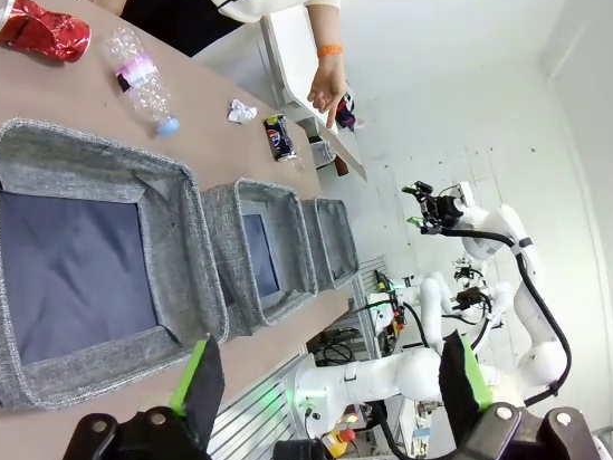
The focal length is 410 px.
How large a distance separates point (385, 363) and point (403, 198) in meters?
2.858

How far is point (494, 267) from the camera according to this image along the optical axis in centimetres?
341.5

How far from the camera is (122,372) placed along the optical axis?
1.189ft

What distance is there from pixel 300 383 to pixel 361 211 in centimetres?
289.1

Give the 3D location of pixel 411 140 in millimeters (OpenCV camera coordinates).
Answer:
(981, -845, 3653)

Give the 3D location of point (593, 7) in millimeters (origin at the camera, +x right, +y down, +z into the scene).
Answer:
(1816, -1433, 1818)

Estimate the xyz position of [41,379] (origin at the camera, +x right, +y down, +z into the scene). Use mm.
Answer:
(-235, 130, 288)

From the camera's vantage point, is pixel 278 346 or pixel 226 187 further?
pixel 278 346

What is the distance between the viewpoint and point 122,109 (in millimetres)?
496

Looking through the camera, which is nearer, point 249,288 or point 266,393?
point 249,288

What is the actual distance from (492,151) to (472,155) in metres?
0.197

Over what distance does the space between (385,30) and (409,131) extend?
122.0 cm

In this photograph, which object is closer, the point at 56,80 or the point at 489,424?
the point at 489,424

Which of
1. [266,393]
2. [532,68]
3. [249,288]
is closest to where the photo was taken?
[249,288]

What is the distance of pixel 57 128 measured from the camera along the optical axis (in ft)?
0.948

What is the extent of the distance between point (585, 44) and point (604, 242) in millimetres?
1740

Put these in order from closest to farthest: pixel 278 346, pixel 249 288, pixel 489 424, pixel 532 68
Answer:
pixel 489 424, pixel 249 288, pixel 278 346, pixel 532 68

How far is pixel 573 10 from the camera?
2.107m

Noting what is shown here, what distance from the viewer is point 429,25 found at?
256.6 centimetres

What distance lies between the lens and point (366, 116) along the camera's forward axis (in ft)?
12.421

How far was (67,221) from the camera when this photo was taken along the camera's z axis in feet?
1.212

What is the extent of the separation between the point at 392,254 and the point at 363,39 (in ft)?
6.380

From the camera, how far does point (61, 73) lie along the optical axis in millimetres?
397
